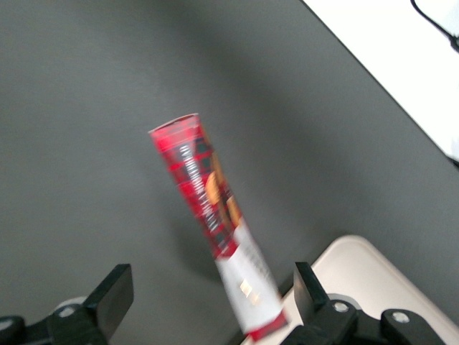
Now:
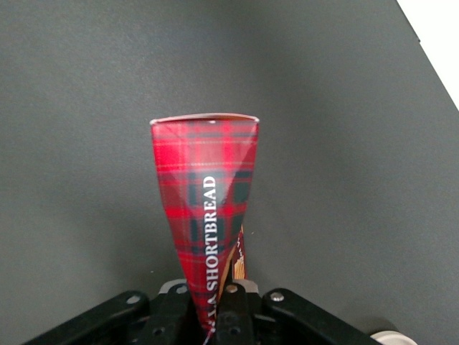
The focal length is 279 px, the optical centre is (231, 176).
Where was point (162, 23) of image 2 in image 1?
[165, 62]
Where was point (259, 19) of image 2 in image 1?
[225, 46]
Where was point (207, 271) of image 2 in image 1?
moved
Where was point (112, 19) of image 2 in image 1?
[135, 66]
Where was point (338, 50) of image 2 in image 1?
[280, 55]
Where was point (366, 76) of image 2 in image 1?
[303, 68]
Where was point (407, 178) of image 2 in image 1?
[345, 132]
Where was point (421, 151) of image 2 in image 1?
[352, 112]
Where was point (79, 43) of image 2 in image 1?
[119, 84]
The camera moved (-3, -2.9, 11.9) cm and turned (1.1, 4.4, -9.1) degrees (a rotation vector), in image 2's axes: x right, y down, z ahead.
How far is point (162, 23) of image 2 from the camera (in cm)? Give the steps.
In image 1: (165, 62)
Lens distortion: small
With the camera's turn undone = (165, 62) rotated by (-1.1, -4.4, 9.1) degrees = (161, 55)
Disparity in y = 55 - 23 = 32 px
Pixels from centre = 55 - 176 = -121 px
Depth = (focal length * move down - pixels from centre * move ahead) / disparity = (279 * (-2.9) - (-121) * 11.9) / 32 = (-809.1 - (-1439.9)) / 32 = 630.8 / 32 = 19.7 cm
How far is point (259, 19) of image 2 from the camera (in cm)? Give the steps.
In image 1: (225, 46)
Lens distortion: small
With the camera's turn undone = (225, 46) rotated by (-1.1, -4.4, 9.1) degrees = (224, 51)
Disparity in x = 224 - 259 = -35 px
Pixels from centre = 224 - 231 = -7 px
Depth = (focal length * move right - pixels from centre * move ahead) / disparity = (279 * (-3) - (-7) * 11.9) / (-35) = (-837 - (-83.3)) / (-35) = -753.7 / (-35) = 21.5 cm
